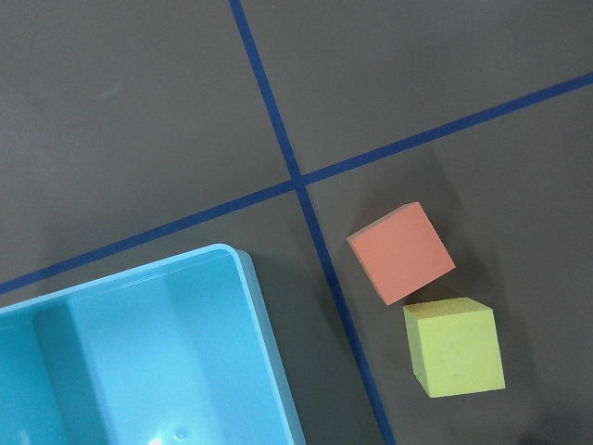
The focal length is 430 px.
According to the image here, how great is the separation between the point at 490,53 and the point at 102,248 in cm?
41.0

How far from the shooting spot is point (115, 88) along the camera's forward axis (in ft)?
1.353

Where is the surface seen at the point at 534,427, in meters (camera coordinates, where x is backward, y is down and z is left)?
(-0.396, 0.189, -0.220)

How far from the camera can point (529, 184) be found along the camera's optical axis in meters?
0.395

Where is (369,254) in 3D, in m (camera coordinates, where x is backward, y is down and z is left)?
(-0.346, 0.024, -0.058)

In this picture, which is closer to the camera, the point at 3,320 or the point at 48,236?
the point at 3,320

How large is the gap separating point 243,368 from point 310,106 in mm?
255

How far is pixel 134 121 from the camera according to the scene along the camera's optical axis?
412 mm

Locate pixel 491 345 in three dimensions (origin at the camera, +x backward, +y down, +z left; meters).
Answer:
(-0.341, 0.096, -0.155)

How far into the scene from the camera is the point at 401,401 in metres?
0.402

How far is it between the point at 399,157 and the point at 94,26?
319 mm

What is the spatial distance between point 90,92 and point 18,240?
0.527 ft

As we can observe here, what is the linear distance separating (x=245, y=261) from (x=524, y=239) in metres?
0.257

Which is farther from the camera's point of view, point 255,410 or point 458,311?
point 255,410

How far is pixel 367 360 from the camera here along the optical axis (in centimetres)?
40.3

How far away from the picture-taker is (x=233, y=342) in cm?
40.6

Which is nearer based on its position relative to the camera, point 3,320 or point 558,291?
point 3,320

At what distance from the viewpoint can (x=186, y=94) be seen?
0.409 meters

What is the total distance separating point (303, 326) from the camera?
40.6 cm

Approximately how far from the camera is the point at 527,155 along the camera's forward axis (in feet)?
1.298

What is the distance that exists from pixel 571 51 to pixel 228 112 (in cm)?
32.2
